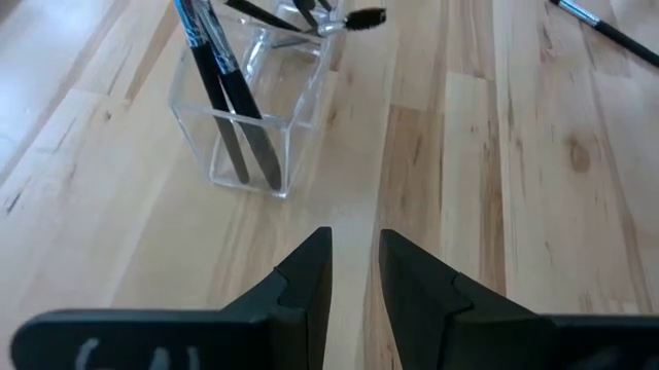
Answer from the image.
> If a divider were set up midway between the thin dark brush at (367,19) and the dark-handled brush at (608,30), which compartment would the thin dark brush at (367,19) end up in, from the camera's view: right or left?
left
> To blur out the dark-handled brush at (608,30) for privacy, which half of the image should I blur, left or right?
right
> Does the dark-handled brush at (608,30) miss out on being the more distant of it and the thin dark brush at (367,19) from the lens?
no
